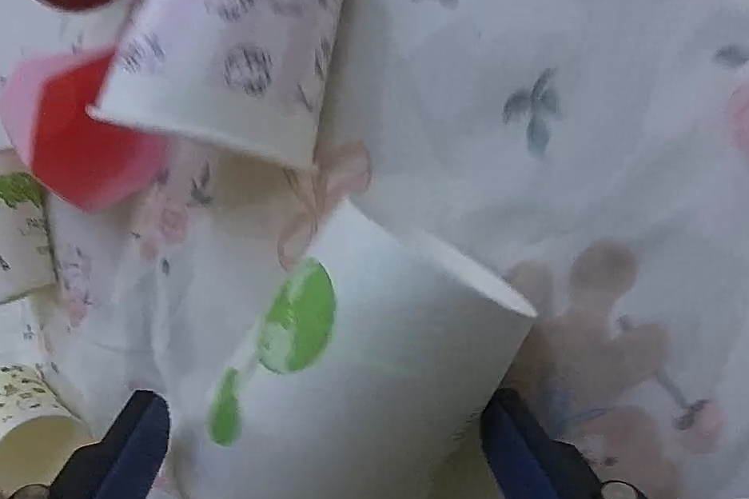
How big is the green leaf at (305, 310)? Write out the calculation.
Real span ≈ 2.3 cm
Endpoints: (275, 373), (325, 271)
Span in pixels = √((325 − 275)² + (373 − 271)²) = 114 px
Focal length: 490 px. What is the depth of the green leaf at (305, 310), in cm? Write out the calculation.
Distance = focal length × real span ÷ span in pixels = 490 × 2.3 ÷ 114 = 9.9 cm
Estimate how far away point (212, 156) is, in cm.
18.2
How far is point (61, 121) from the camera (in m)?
0.16
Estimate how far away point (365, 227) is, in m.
0.09
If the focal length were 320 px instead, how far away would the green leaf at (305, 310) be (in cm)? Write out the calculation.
Distance = focal length × real span ÷ span in pixels = 320 × 2.3 ÷ 114 = 6.5 cm
